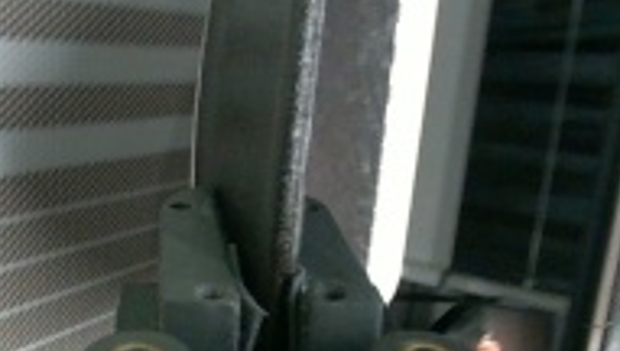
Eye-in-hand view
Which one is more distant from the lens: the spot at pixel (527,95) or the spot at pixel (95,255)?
That would be the spot at pixel (527,95).
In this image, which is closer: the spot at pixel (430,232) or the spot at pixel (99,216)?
The nearer one is the spot at pixel (99,216).
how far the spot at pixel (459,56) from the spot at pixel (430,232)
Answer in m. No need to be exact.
Roughly 0.4 metres.
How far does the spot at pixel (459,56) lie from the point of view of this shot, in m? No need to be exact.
1.7 metres or so.
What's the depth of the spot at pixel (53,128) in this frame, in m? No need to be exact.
Approximately 0.2 metres.
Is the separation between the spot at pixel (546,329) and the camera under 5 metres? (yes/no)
Yes.
